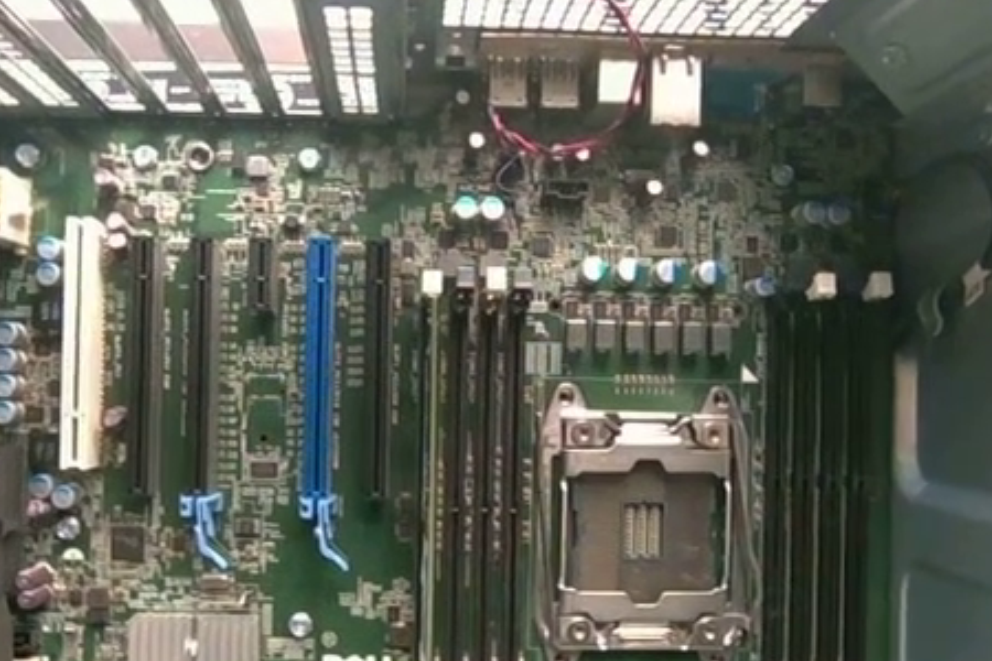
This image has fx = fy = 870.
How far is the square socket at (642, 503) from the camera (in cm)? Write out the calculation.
True size ≈ 8.4 cm
Edge pixels: (642, 413), (642, 651)
Apparent size = 651 − 413 = 238 px
Depth = focal length × true size ÷ apparent size = 870 × 8.4 ÷ 238 = 30.7 cm
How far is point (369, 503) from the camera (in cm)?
31.0
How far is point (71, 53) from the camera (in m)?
0.255
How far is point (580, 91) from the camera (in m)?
0.301
